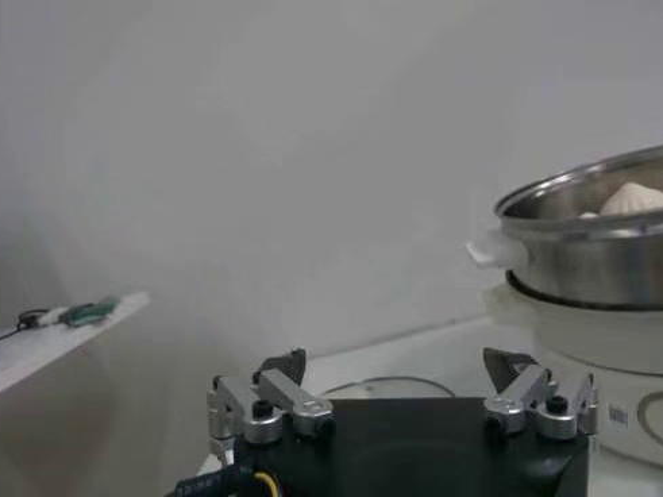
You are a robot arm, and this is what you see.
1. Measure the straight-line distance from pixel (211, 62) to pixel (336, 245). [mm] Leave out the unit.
341
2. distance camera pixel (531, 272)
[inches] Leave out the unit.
14.6
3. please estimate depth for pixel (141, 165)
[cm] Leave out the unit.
75.4
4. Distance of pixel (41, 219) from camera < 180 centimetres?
yes
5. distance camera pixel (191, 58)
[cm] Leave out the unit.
70.1
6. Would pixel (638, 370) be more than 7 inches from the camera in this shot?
yes
